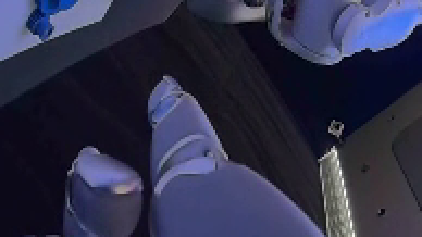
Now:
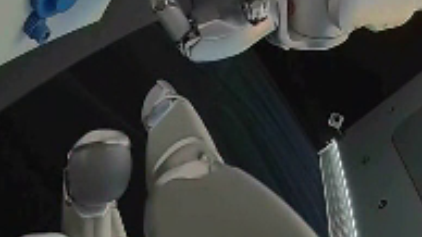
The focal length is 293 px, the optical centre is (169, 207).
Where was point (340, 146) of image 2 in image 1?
[340, 154]
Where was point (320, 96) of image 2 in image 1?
[321, 106]
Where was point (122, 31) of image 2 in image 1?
[124, 33]
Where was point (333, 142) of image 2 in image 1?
[333, 150]
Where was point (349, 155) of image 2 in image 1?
[348, 163]
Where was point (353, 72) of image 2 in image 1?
[354, 81]
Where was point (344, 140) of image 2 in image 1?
[344, 148]
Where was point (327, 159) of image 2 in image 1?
[327, 168]
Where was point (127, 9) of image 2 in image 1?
[128, 11]
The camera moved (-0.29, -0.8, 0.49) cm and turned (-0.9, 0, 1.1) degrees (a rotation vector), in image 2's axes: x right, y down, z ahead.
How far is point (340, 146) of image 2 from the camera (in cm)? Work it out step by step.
In image 1: (340, 154)
Lens distortion: too large to triangulate
Depth ≈ 266.2 cm
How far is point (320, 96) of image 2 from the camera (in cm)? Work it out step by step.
In image 1: (321, 106)
Lens distortion: too large to triangulate
Depth ≈ 260.9 cm
